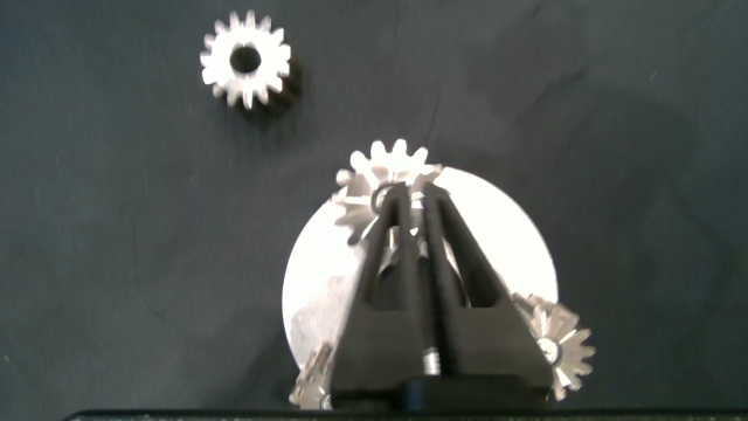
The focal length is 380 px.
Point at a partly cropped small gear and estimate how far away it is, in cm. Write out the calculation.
Location: (390, 168)
Edge pixels: (333, 200), (439, 174)
Apparent span = sqrt((439 - 333)^2 + (200 - 174)^2) = 109 px
Actual span ≈ 4.4 cm
Distance from the camera = focal length * actual span / apparent span = 380 * 4.4 / 109 = 15.3 cm
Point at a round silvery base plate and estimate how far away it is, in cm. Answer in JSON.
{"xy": [325, 261], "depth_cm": 19.2}
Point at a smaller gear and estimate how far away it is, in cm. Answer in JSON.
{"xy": [552, 321], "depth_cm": 14.9}
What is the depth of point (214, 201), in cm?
20.3
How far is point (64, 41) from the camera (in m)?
0.205
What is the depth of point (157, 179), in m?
0.204
